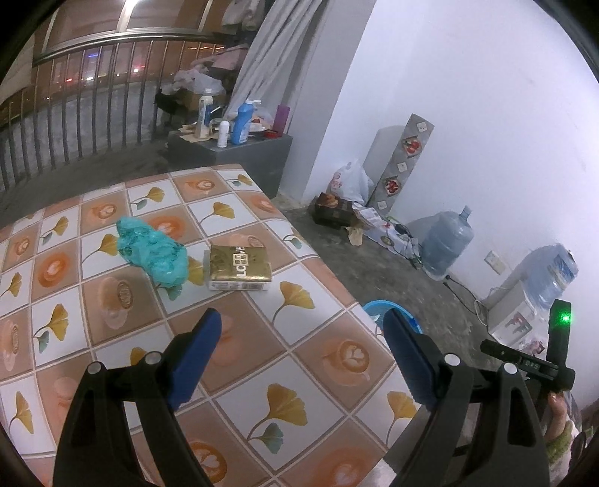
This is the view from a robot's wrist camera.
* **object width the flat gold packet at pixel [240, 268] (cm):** 7.4
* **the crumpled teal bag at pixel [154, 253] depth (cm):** 21.0
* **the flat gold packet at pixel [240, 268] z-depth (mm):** 254
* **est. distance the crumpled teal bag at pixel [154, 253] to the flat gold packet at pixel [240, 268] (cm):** 10.0
